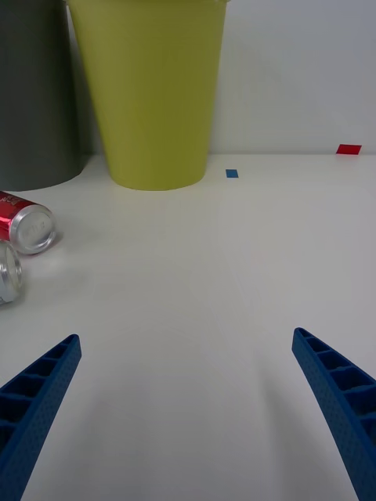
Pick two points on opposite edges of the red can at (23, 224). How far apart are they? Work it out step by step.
True size ≈ 4.7 cm
Opposite edges: (15, 247), (32, 202)
Size in the image = sqrt((32 - 15)^2 + (247 - 202)^2) = 48 px
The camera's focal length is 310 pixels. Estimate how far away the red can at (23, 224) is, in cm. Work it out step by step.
Distance = focal length * true size / size in the image = 310 * 4.7 / 48 = 30.4 cm
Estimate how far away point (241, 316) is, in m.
0.252
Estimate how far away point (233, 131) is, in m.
0.574
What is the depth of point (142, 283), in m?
0.286
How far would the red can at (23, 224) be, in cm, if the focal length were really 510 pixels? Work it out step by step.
Distance = focal length * true size / size in the image = 510 * 4.7 / 48 = 49.9 cm
